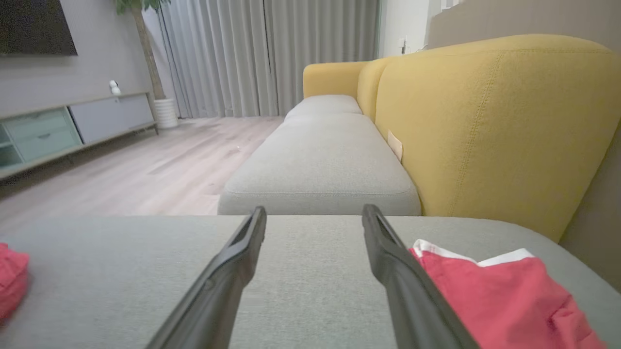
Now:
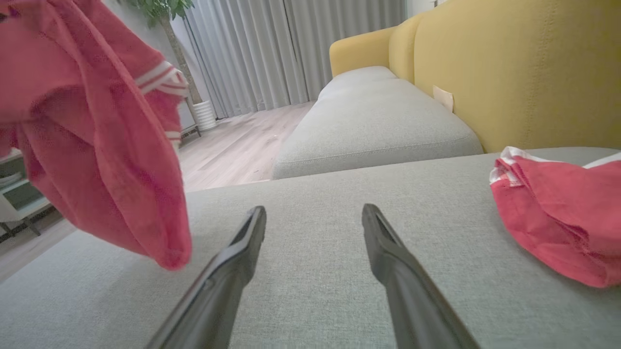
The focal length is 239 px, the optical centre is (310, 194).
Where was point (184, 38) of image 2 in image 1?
[155, 30]
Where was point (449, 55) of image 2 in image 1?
[403, 107]
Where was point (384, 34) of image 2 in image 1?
[354, 67]
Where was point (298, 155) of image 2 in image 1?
[248, 187]
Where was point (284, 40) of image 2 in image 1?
[260, 53]
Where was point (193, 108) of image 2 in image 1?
[154, 104]
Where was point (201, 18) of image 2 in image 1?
[176, 14]
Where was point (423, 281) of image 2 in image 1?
on the gripper
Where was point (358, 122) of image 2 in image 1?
[313, 160]
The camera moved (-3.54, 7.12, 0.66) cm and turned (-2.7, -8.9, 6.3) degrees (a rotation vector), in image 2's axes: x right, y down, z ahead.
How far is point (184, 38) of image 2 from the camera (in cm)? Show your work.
Match in image 1: (155, 30)
Lens distortion: small
With the camera's turn undone = (155, 30) rotated by (2.7, 8.9, -6.3) degrees = (183, 44)
Disparity in y = 44 - 38 = 6 px, too small to triangulate
Estimated depth ≈ 335.1 cm
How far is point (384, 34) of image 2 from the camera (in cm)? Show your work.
Match in image 1: (354, 67)
Lens distortion: small
With the camera's turn undone = (354, 67) rotated by (2.7, 8.9, -6.3) degrees = (379, 40)
Disparity in y = 40 - 34 = 6 px, too small to triangulate
Estimated depth ≈ 234.4 cm
